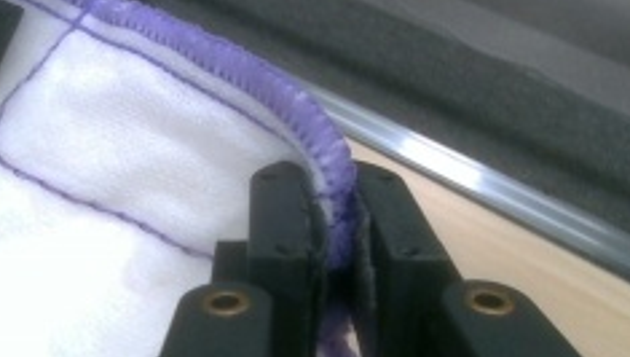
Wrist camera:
- Out of the surface at <537, 189> and the surface at <373, 30>, which is closer in?
(1) the surface at <537, 189>
(2) the surface at <373, 30>
- (1) the surface at <537, 189>
- How far does the camera sit from the surface at <553, 178>?
(1) 10.7 ft
(2) 6.8 ft
(3) 4.3 ft
- (3) 4.3 ft
- is the camera less than 0.53 ft away from the surface at <561, 253>
(1) Yes
(2) No
- (2) No
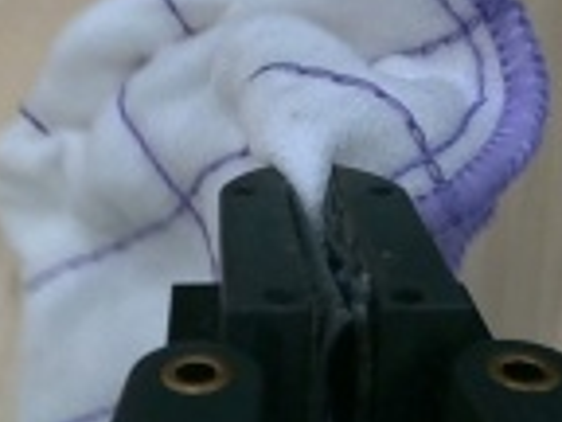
- Out of the surface at <341, 263> and the surface at <165, 380>, which is closer in?
(1) the surface at <341, 263>
(2) the surface at <165, 380>
- (2) the surface at <165, 380>
- How far does the camera sit from the surface at <493, 404>?
- 0.2 ft
- is the camera less than 0.2 ft away from the surface at <161, 189>
(1) No
(2) Yes
- (1) No
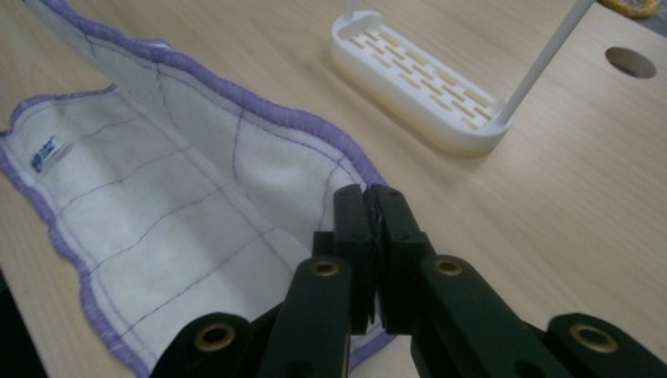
- Out of the surface at <123, 118> and the surface at <296, 295>, which is closer in?
(1) the surface at <123, 118>
(2) the surface at <296, 295>
- (2) the surface at <296, 295>
- How far does the camera sit from the surface at <143, 235>?
(1) 0.6 ft
(2) 0.9 ft
- (1) 0.6 ft
- is the camera less than 0.3 ft away from the surface at <159, 320>
(1) No
(2) Yes
- (1) No
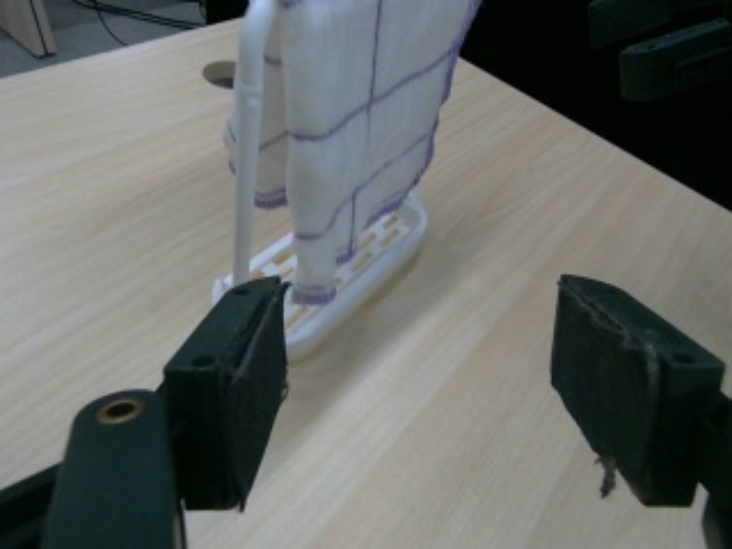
- Out of the surface at <83, 158> and the surface at <527, 193>, which is closer in?
(1) the surface at <83, 158>
(2) the surface at <527, 193>
- (1) the surface at <83, 158>
- How far does the camera sit from the surface at <319, 90>?
(1) 0.3 ft
(2) 0.2 ft
(3) 0.5 ft
- (3) 0.5 ft
- is the camera less than 3 ft away from the surface at <678, 280>
(1) No
(2) Yes
- (2) Yes
